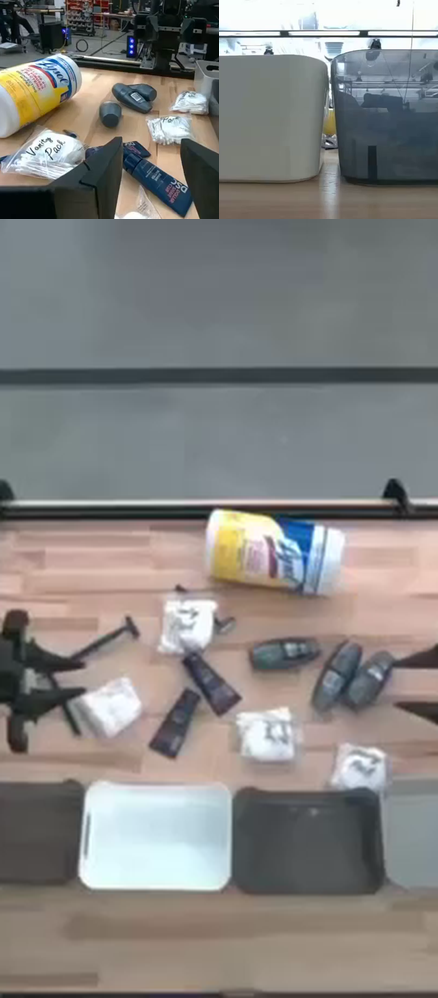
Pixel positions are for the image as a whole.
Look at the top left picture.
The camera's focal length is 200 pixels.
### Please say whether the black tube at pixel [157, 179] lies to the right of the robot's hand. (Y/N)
Y.

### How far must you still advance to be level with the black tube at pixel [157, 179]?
About 4.9 in.

